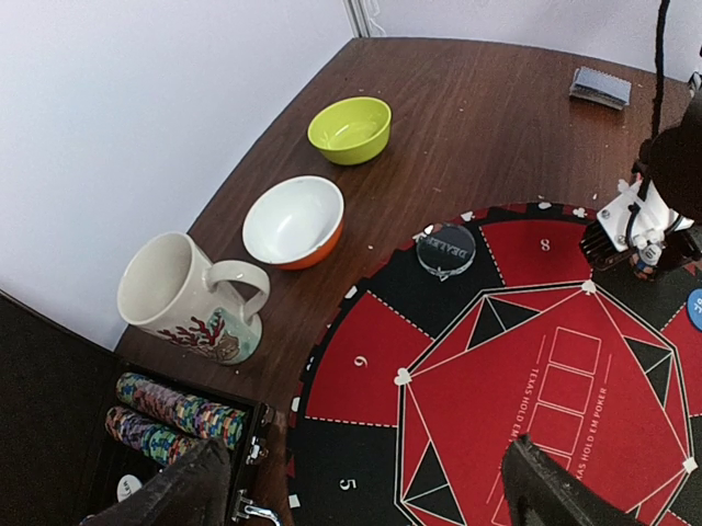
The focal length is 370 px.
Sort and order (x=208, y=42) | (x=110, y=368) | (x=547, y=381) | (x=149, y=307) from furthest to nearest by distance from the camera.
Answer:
(x=208, y=42) > (x=110, y=368) > (x=149, y=307) > (x=547, y=381)

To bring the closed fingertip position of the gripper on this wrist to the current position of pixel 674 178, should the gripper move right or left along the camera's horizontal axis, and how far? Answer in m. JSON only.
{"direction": "right", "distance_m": 0.176}

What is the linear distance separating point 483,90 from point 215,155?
0.430 metres

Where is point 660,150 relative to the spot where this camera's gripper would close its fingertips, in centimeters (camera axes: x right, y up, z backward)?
(16.7, 12.1, -5.9)

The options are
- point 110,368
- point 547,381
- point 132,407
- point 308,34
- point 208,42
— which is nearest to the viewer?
point 547,381

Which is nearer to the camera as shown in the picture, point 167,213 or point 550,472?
point 550,472

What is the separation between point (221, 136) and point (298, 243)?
0.832 feet

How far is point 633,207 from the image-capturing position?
224 mm

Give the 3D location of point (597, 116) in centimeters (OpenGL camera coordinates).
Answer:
(34.2, 22.8, -42.9)

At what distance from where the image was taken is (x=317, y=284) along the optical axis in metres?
0.403

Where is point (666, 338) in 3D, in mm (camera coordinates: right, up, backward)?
(292, -62, -268)

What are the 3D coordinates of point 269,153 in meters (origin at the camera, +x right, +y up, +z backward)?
(-0.146, 0.189, -0.550)

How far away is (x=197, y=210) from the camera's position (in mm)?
526

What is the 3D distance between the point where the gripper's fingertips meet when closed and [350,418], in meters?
0.237

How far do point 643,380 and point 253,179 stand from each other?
21.72 inches

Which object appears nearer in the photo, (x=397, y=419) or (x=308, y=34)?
(x=397, y=419)

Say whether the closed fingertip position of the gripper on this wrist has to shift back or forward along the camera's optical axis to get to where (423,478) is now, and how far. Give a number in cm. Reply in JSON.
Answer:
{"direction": "forward", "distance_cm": 18.1}

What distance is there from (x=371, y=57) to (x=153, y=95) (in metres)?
0.427

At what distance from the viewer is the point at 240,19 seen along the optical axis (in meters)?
0.470

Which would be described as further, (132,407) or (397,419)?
(132,407)

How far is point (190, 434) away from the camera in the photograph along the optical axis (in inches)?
12.32

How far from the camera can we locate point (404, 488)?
0.274 metres

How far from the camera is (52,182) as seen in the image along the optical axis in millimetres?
316

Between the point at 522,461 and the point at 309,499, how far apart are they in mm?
271

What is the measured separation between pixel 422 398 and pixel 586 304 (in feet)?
0.593

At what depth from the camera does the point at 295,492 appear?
11.45 inches

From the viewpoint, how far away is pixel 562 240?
0.349 meters
